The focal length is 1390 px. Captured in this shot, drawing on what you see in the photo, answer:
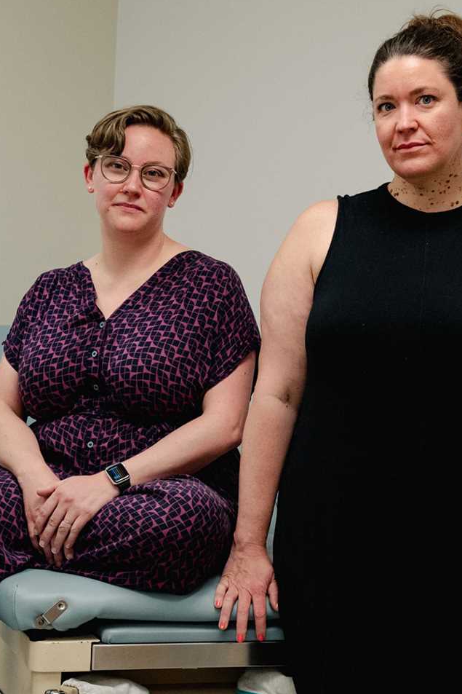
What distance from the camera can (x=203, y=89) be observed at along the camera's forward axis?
3277 millimetres

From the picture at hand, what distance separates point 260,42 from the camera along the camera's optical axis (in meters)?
3.18

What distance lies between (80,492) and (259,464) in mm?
284

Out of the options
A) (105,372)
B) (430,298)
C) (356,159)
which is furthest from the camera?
(356,159)

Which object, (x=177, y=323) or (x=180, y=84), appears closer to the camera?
(x=177, y=323)

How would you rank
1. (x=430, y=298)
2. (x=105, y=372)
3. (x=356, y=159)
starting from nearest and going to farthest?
(x=430, y=298) < (x=105, y=372) < (x=356, y=159)

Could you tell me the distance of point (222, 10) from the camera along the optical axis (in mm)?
3248

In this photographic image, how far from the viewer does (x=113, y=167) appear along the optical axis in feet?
7.88

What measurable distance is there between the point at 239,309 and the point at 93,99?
1.16 meters

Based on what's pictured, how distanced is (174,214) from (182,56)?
36 centimetres

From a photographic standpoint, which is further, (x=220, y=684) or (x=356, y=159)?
(x=356, y=159)

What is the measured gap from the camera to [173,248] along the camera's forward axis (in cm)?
249

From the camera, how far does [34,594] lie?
6.60ft

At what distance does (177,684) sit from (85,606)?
26cm

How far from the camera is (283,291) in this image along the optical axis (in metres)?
2.09

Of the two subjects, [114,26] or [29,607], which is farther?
[114,26]

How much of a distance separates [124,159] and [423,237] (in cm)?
62

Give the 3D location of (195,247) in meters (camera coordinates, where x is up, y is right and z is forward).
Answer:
(0.23, -0.08, 3.33)

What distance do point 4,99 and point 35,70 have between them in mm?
118

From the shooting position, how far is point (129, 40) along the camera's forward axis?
3.43 m

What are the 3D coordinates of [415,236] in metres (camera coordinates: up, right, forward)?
(0.16, 0.27, 2.01)

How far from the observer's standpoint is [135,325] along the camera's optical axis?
7.71 ft

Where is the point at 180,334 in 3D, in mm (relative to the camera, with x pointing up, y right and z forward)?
(20, -85, 2338)
